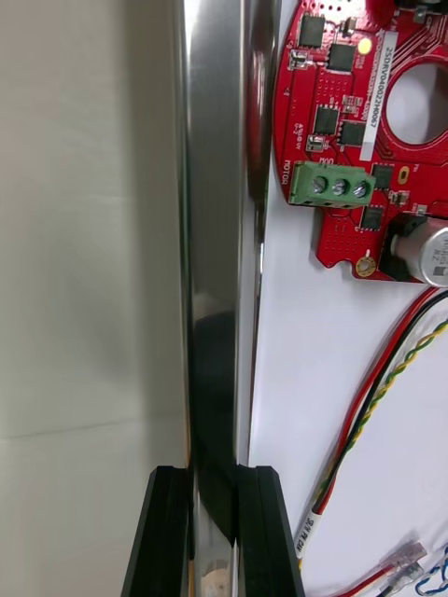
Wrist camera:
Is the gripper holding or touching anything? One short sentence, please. The black fingers are at the near end of a long shiny metallic strip, but it isn't clear whether they are gripping it.
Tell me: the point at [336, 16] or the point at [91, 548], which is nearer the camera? the point at [336, 16]
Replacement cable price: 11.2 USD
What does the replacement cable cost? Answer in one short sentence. The replacement cable costs 11.2 USD.
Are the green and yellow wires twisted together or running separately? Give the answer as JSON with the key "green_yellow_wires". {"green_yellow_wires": "twisted together"}
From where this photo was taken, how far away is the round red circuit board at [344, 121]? ~10.8 centimeters
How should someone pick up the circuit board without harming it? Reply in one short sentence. Hold it by its edges and avoid touching the components, ideally while grounded against static.
